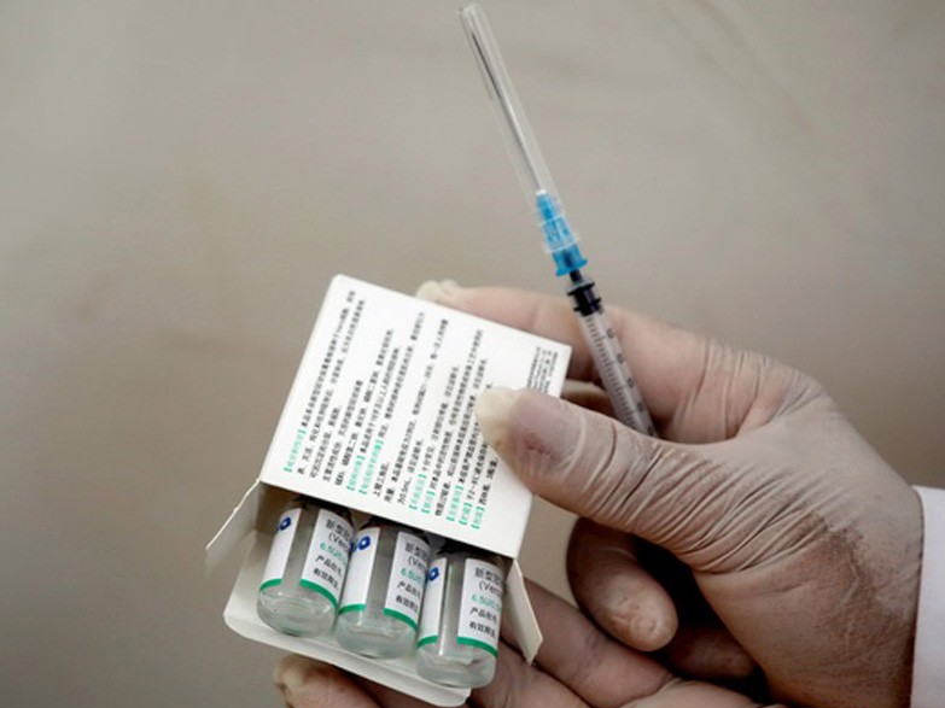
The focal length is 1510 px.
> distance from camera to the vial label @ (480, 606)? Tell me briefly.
Its depth is about 291 mm.
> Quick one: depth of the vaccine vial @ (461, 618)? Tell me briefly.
Approximately 290 mm.
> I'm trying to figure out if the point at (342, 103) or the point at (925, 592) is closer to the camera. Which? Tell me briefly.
I'd say the point at (925, 592).
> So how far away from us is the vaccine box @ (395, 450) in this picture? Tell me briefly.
Looks like 299 mm.
